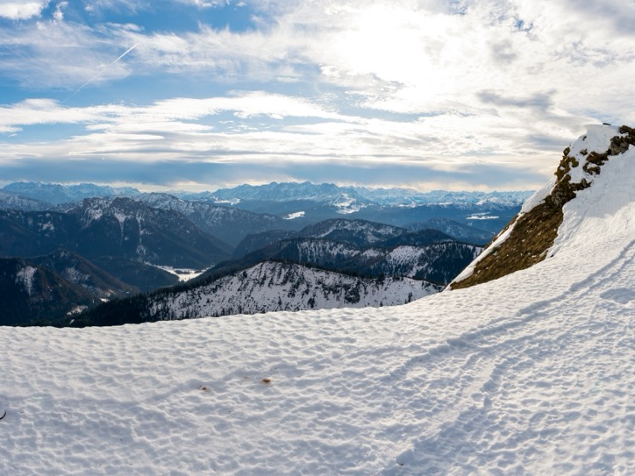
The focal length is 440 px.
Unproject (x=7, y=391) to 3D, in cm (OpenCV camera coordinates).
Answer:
(-851, 423, 1238)

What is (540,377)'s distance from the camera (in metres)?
12.7

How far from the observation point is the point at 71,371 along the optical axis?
13.5 m

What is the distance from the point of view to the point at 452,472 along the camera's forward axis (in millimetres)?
9520

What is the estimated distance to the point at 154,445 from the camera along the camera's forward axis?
417 inches

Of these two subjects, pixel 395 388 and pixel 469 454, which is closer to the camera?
pixel 469 454

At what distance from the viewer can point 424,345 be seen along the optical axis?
48.5 feet

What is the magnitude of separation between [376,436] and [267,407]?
10.1 feet

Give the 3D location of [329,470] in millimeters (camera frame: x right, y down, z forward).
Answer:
(276, 5199, 9767)

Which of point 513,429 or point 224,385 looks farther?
point 224,385

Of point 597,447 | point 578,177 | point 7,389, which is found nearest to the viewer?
point 597,447

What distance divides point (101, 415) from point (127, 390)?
109 cm

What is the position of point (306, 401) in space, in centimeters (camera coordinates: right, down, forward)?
(-29, 452, 1212)

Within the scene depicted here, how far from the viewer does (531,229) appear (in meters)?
43.6

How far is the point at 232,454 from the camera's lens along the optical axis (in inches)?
404

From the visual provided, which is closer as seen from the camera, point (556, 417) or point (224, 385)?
point (556, 417)

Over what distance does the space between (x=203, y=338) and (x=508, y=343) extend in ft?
35.3

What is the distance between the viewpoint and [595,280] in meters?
19.2

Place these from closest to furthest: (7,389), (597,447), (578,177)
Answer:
(597,447), (7,389), (578,177)

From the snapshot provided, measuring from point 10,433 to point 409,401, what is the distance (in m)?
10.0

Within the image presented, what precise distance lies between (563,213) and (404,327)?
3158 centimetres

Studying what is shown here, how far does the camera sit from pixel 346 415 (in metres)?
11.5

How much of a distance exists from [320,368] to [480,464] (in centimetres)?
544
